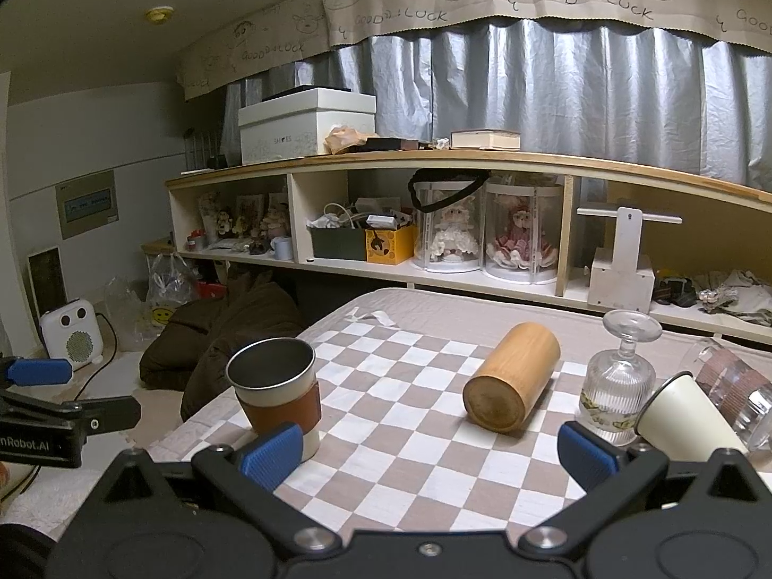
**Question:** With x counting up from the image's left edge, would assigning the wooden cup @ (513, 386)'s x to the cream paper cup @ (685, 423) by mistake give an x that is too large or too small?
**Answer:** too small

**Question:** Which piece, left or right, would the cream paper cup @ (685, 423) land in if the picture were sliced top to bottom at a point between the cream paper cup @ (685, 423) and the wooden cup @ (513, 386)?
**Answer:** right

